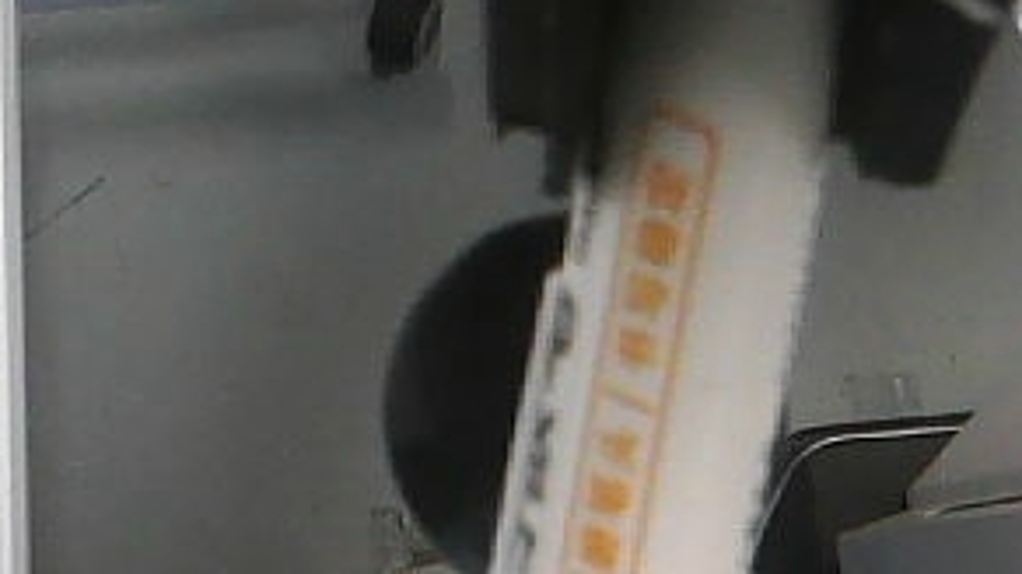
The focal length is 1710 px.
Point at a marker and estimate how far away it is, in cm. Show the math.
Pixel: (673, 295)
Edges: (515, 435), (766, 482)
Size in the image = √((766 − 515)² + (482 − 435)²) = 255 px
Real size ≈ 1.5 cm
Depth = focal length × real size / size in the image = 1710 × 1.5 / 255 = 10.1 cm
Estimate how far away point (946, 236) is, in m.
1.180
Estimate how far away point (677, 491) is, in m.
0.097
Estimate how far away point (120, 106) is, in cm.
118.7
